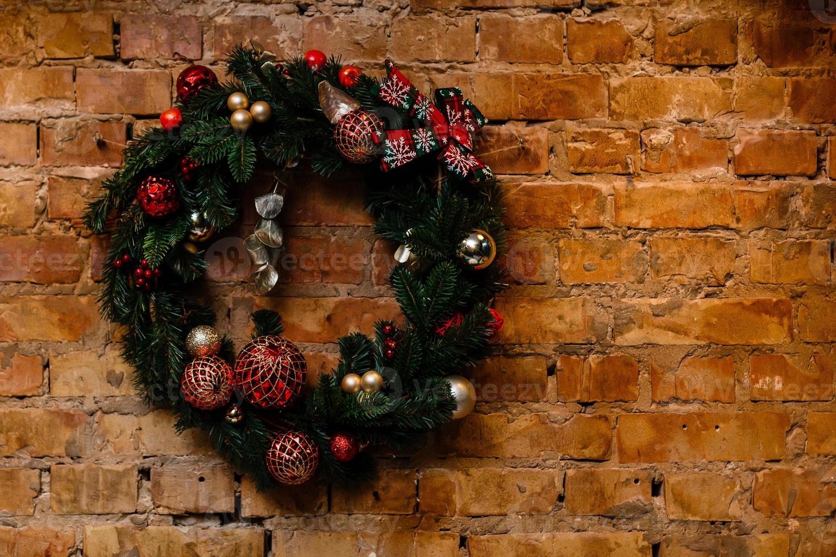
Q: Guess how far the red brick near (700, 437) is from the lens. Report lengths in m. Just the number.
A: 1.200
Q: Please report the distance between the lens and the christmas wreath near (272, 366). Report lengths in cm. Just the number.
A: 108.9
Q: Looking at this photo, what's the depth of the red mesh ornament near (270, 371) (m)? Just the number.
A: 1.086
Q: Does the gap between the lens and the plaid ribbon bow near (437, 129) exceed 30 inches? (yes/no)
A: yes
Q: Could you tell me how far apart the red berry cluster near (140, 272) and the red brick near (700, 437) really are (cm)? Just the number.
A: 84.8
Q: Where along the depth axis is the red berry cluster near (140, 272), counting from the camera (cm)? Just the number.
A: 110.5
